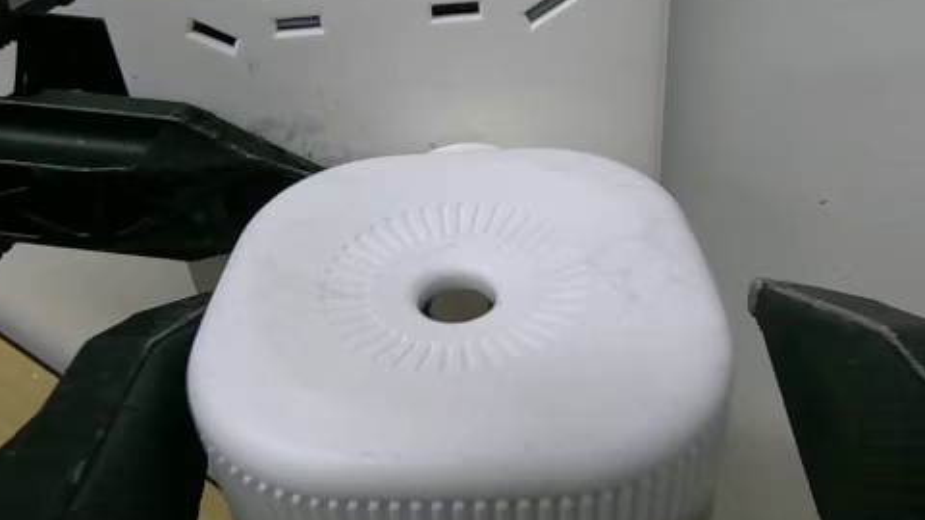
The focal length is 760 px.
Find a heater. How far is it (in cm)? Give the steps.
Pixel: (459, 388)
Opposite edges: (195, 419), (727, 419)
Apparent size = 727 − 195 = 532 px
Physical size ≈ 5.2 cm
Distance from the camera = focal length × physical size ÷ apparent size = 760 × 5.2 ÷ 532 = 7.4 cm
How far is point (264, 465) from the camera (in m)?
0.068
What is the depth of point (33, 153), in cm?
11.5
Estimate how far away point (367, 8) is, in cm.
11.5
